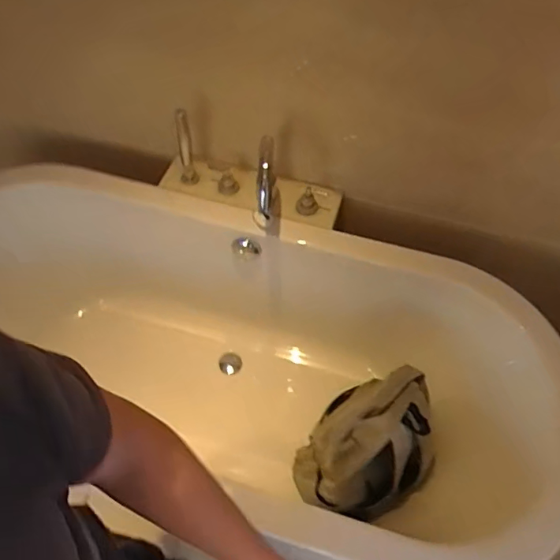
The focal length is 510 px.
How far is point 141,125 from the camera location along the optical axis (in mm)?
1489

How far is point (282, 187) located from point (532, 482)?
93.2cm

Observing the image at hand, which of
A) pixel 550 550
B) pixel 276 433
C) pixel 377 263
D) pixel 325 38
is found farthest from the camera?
pixel 276 433

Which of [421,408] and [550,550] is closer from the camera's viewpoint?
[550,550]

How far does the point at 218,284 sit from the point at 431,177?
2.104 ft

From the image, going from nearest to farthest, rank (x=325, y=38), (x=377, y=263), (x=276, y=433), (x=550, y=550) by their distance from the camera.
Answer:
1. (x=550, y=550)
2. (x=325, y=38)
3. (x=377, y=263)
4. (x=276, y=433)

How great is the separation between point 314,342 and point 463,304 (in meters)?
0.40

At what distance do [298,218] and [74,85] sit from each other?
26.78 inches

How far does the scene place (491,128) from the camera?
3.997 ft

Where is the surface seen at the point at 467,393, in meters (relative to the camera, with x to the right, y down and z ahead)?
(0.471, 0.287, 1.284)

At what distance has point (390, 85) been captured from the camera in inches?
46.46

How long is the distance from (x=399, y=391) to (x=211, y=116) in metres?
0.90

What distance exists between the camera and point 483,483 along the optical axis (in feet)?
4.19

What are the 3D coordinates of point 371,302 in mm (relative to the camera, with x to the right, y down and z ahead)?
(225, 56, 1263)

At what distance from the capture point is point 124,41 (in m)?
1.10

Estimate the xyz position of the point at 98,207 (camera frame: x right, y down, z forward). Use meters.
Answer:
(-0.424, -0.169, 1.197)

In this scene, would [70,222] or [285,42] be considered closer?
[285,42]

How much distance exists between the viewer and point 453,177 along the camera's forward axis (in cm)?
136.7

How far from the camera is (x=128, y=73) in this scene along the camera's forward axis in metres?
1.25

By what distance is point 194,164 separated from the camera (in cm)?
124.8

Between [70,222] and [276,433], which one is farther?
[276,433]

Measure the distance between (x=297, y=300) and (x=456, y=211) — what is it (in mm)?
506

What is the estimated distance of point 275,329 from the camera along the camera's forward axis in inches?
54.29
